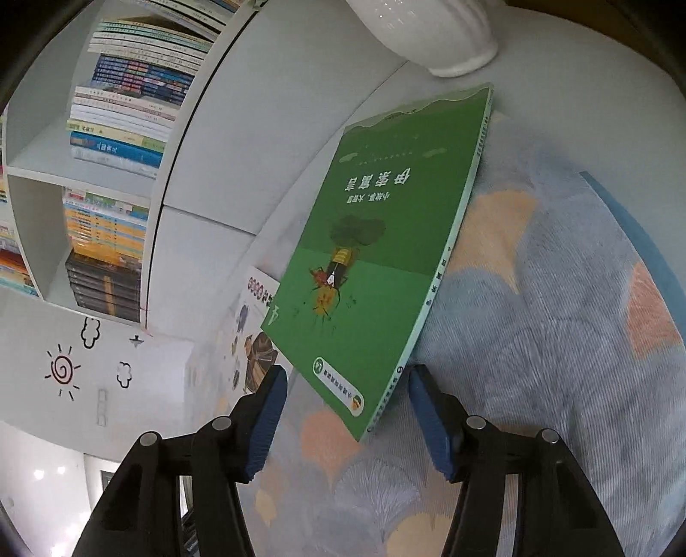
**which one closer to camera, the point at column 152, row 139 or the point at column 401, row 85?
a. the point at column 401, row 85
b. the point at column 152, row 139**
a. the point at column 401, row 85

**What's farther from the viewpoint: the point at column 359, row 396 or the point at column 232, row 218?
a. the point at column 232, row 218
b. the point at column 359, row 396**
a. the point at column 232, row 218

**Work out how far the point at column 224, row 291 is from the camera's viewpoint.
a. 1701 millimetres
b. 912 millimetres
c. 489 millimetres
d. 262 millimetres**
c. 489 millimetres

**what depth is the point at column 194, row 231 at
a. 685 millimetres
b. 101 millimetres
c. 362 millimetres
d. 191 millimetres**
c. 362 millimetres

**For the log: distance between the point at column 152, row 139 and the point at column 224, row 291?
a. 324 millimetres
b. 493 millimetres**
a. 324 millimetres

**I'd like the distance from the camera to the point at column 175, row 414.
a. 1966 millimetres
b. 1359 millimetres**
b. 1359 millimetres

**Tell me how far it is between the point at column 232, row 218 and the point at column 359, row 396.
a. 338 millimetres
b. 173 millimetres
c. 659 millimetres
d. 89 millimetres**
a. 338 millimetres

